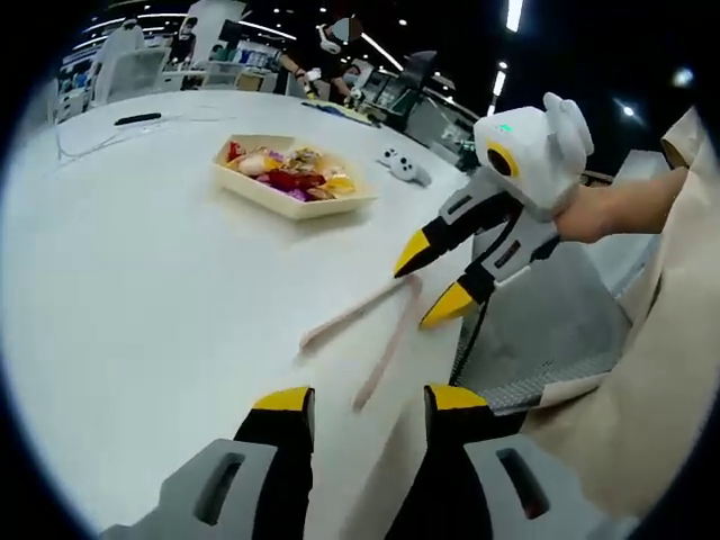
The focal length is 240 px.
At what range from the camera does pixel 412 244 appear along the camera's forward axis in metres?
0.21

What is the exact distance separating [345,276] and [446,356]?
113 mm

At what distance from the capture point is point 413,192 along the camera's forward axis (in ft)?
1.58

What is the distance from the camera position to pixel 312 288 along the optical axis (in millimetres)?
181

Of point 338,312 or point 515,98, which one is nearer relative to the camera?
point 338,312

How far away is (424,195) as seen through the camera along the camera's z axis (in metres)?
0.51

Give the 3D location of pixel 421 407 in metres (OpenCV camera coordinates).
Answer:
(0.039, 0.093, 0.146)

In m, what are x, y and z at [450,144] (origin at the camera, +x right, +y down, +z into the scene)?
(1.862, -2.877, 4.437)

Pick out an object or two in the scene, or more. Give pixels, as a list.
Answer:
- white worktop (146, 259)

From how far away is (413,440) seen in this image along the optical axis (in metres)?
0.13

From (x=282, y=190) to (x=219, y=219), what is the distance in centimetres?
7.0

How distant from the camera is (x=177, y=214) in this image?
0.528 ft

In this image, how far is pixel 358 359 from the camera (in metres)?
0.15

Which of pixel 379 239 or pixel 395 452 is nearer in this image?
pixel 395 452

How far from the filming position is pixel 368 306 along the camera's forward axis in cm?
19.4

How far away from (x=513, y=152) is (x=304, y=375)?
18.3 centimetres

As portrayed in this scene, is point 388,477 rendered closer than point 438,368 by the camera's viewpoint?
Yes

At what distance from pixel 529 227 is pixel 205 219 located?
26.7cm
